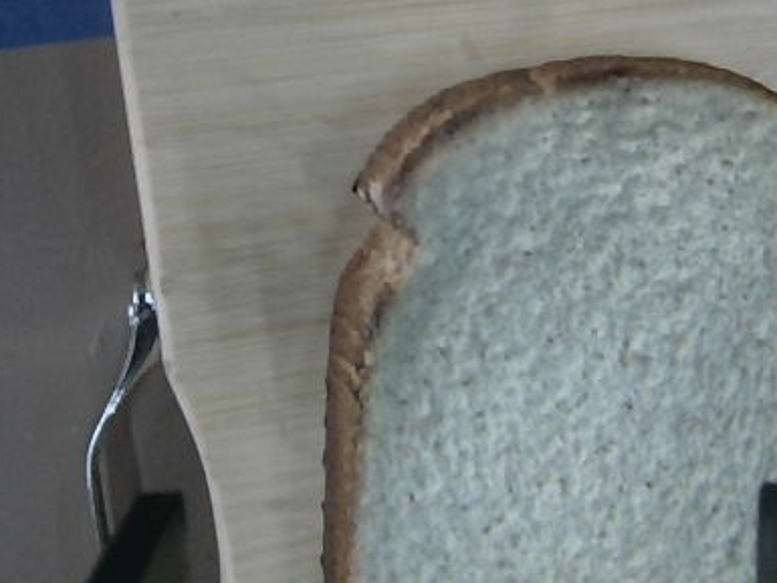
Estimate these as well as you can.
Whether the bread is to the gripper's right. yes
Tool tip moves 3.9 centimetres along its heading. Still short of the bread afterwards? no
